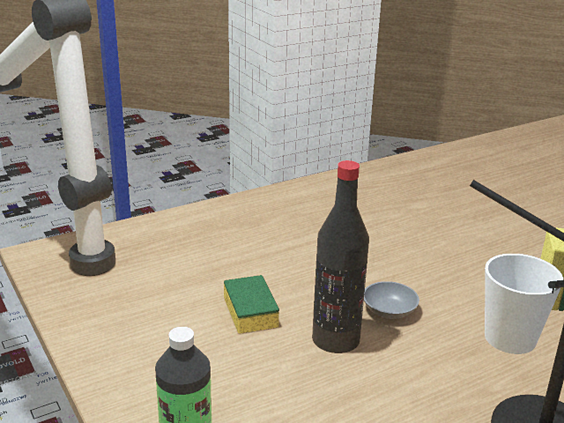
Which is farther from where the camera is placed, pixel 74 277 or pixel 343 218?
pixel 74 277

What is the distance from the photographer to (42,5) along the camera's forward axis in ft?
3.665

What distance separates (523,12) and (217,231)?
93.33 inches

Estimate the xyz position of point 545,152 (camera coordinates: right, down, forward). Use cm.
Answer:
(65.7, -14.8, 186.6)

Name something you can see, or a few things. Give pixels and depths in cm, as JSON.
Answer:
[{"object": "bowl", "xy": [390, 300], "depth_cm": 127.4}, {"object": "cup", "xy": [515, 308], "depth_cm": 84.2}]

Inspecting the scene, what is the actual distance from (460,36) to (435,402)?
8.703 feet

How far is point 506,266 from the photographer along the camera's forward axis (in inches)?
35.53

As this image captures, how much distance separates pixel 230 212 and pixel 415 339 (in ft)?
1.701

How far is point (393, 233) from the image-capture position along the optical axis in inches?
58.53

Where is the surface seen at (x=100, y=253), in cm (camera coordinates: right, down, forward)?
(-32.2, 7.4, 132.6)

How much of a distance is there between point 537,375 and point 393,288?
10.81 inches

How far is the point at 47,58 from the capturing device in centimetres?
394.8

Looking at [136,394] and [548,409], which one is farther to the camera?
[136,394]

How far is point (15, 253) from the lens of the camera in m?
1.385

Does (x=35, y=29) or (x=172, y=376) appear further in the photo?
(x=35, y=29)

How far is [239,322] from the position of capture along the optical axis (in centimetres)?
117.7

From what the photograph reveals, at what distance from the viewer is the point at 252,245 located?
1.431m

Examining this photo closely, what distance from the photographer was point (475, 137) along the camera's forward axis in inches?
76.21
